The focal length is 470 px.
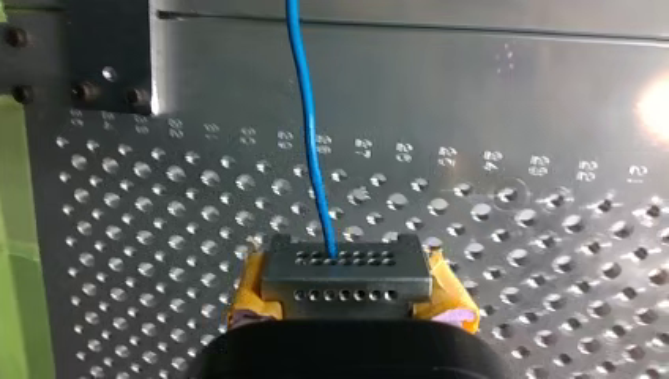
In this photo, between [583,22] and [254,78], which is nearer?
[583,22]

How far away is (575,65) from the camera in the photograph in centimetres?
19.9

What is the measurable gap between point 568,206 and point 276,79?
0.483 feet

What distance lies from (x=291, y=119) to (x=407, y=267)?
136 mm

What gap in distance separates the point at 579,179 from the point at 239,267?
0.577 feet

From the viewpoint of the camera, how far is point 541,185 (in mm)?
215

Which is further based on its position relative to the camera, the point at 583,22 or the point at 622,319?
the point at 622,319

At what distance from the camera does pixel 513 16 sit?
199 millimetres

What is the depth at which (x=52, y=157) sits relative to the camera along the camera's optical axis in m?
0.270

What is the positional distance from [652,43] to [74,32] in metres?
0.267

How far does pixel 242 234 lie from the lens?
0.257 m

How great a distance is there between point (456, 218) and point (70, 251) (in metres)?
0.227

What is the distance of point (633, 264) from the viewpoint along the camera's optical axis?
215mm

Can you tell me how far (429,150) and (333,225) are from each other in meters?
0.061

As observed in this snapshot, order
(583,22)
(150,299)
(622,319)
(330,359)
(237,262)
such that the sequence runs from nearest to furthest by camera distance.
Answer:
(330,359) < (583,22) < (622,319) < (237,262) < (150,299)

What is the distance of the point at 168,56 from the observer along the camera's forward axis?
0.783 ft

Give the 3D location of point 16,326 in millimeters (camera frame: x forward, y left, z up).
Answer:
(315, 212, -81)

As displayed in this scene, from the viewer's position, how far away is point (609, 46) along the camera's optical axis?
0.637ft

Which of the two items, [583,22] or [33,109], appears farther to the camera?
[33,109]

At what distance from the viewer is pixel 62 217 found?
0.281m

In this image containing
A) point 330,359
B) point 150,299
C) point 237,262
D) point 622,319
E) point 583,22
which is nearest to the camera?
point 330,359

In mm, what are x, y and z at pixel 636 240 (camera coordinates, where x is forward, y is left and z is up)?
(212, -134, -17)

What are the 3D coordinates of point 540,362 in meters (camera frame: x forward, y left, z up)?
(0.238, -0.102, -0.080)
